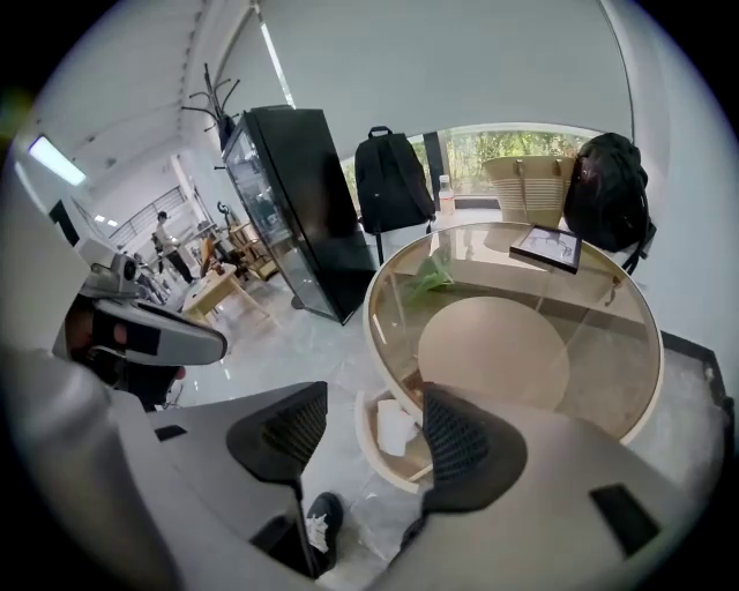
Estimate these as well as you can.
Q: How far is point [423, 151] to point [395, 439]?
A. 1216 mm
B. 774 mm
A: A.
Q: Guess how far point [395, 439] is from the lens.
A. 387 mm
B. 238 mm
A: A.
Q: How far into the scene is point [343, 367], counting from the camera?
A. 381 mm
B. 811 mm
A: B.
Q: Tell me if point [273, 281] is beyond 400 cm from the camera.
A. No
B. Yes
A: A.
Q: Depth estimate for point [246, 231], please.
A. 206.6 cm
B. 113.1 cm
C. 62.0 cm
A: A.
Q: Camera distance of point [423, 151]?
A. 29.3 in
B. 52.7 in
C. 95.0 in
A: A.
